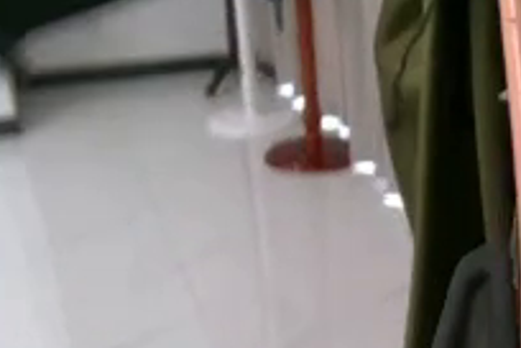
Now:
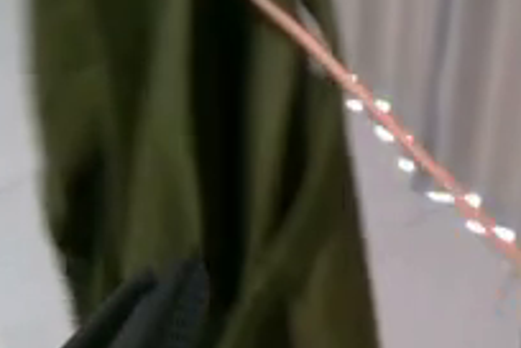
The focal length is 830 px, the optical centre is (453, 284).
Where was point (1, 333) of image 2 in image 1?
out of view
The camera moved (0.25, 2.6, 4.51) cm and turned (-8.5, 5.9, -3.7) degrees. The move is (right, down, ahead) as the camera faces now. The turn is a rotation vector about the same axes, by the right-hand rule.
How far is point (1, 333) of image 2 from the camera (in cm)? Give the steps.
Match in image 1: out of view, so can't triangulate
Depth by eye ≈ 156.0 cm
